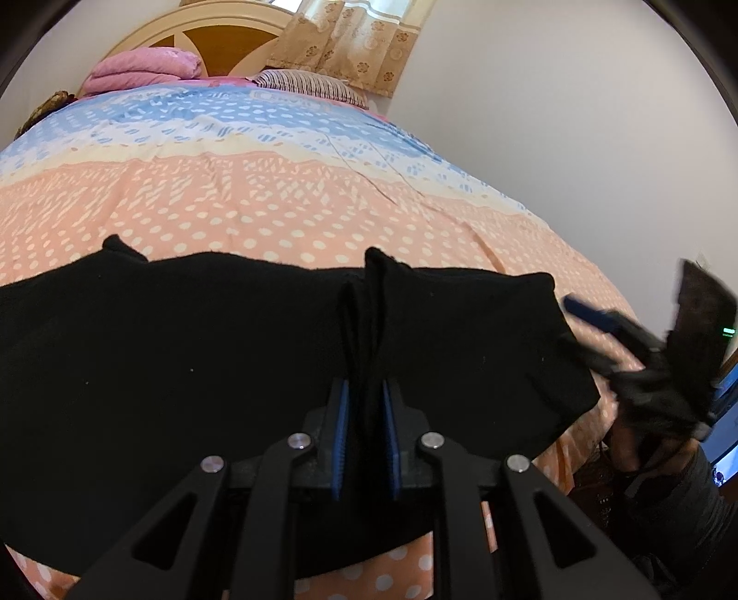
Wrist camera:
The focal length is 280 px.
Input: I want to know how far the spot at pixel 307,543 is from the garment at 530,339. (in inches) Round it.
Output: Best guess: 7in.
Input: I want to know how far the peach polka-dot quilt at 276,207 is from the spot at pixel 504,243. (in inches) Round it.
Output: Best guess: 12in.
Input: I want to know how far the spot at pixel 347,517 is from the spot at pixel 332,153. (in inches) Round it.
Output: Best guess: 19in.
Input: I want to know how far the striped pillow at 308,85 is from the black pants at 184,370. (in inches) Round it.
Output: Best guess: 60in.
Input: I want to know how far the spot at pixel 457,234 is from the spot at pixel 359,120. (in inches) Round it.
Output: Best guess: 32in.
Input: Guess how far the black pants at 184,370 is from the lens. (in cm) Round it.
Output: Roughly 10cm.
